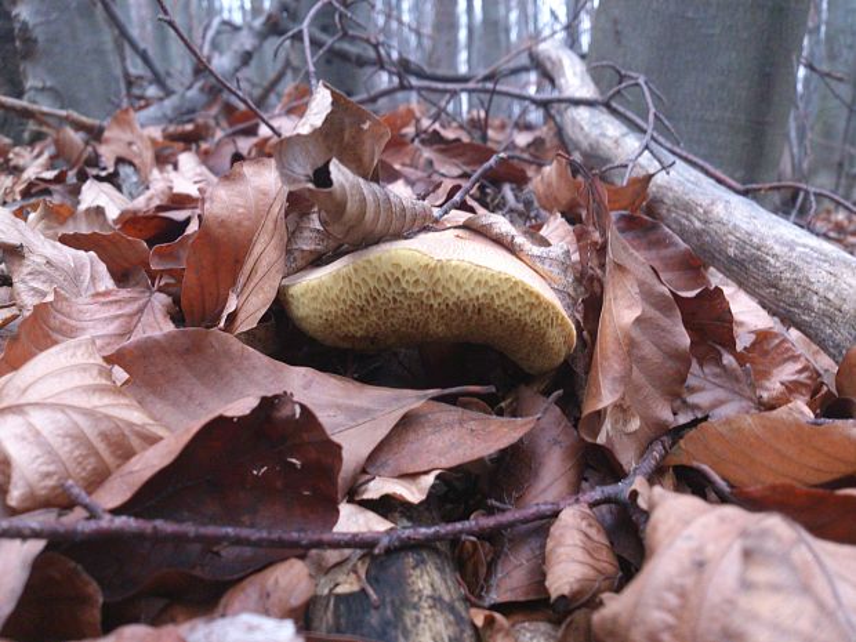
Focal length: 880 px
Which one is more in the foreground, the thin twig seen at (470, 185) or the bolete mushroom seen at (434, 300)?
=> the bolete mushroom
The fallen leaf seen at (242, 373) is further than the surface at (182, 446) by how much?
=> 3.1cm
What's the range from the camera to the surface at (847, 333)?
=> 25.1cm
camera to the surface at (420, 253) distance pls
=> 19.9cm
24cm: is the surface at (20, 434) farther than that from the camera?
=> no
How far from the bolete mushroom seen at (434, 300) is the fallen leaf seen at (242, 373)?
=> 4.8cm
